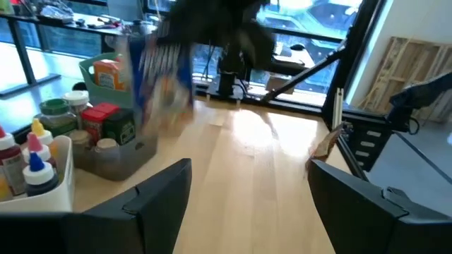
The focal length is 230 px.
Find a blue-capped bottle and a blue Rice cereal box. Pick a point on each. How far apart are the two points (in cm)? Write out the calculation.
Blue-capped bottle: at (39, 176), depth ≈ 27.6 cm
Blue Rice cereal box: at (160, 62), depth ≈ 26.2 cm
Difference in the image plane ≈ 20.3 cm
Depth difference = 27.6 - 26.2 = 1.4 cm
Straight-line distance = √(difference in the image plane² + depth difference²) = √(20.3² + 1.4²) = 20.3 cm
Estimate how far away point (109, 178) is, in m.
0.413
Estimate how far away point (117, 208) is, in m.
0.061
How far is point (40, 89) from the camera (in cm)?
249.0
